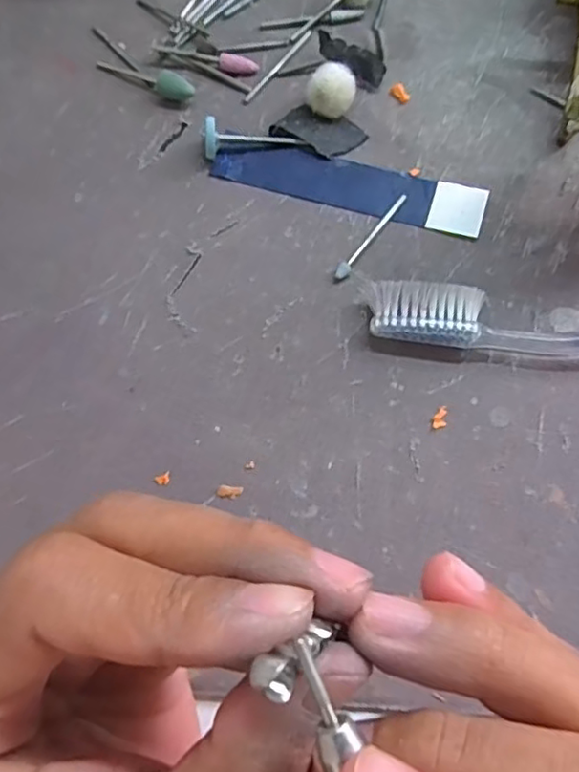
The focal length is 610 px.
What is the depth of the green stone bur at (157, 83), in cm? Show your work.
Opposite edges: (100, 61), (186, 102)
Physical size ≈ 3.8 cm
Size in the image = √((186 - 100)² + (102 - 61)²) = 95 px
Distance = focal length · physical size / size in the image = 610 · 3.8 / 95 = 24.4 cm
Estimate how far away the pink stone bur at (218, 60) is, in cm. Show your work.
Opposite edges: (154, 49), (259, 68)
Physical size ≈ 4.4 cm
Size in the image = √((259 - 154)² + (68 - 49)²) = 107 px
Distance = focal length · physical size / size in the image = 610 · 4.4 / 107 = 25.1 cm
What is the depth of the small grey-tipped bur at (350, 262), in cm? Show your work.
Opposite edges: (401, 195), (335, 282)
Physical size ≈ 4.0 cm
Size in the image = √((401 - 335)² + (282 - 195)²) = 109 px
Distance = focal length · physical size / size in the image = 610 · 4.0 / 109 = 22.4 cm
